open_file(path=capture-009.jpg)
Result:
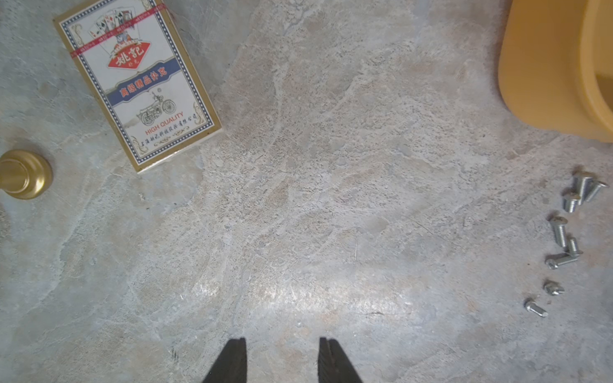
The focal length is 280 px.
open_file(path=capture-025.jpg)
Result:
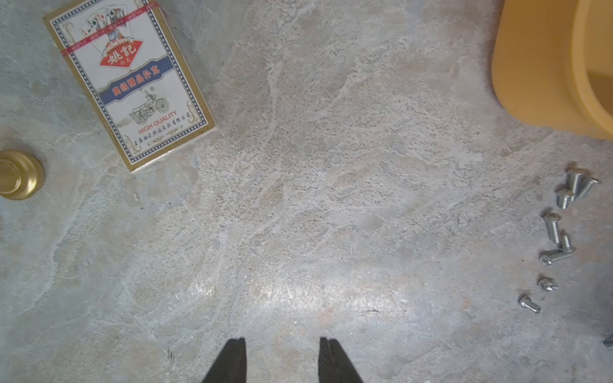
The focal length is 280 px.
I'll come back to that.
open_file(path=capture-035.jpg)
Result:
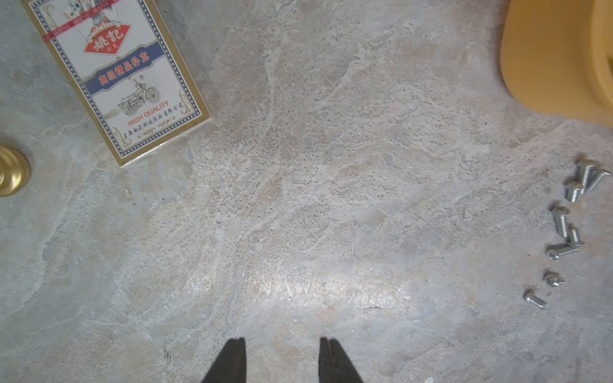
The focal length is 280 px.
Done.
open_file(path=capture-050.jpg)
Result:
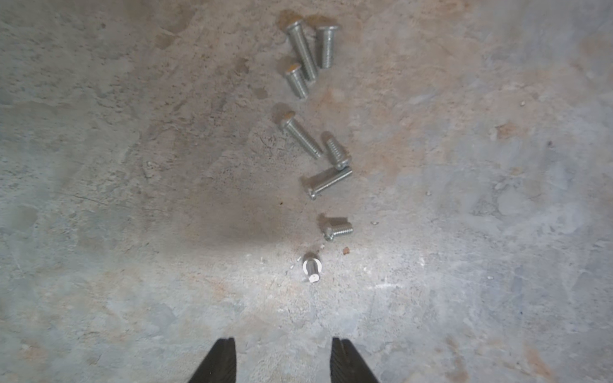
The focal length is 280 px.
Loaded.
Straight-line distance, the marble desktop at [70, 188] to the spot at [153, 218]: four centimetres.
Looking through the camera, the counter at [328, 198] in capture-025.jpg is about twenty centimetres away.
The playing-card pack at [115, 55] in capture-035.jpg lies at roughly fourteen centimetres from the camera.
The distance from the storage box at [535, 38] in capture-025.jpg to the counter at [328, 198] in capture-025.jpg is fourteen centimetres.
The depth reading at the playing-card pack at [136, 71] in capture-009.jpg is fifteen centimetres.
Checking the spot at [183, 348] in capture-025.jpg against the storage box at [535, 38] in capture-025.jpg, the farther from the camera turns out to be the spot at [183, 348] in capture-025.jpg.
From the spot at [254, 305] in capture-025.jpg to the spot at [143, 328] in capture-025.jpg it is eight centimetres.
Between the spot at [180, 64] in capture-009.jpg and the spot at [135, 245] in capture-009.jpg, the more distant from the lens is the spot at [135, 245] in capture-009.jpg.
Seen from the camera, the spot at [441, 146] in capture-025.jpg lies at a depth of twenty centimetres.
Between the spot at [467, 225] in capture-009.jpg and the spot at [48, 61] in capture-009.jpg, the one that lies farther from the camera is the spot at [467, 225] in capture-009.jpg.
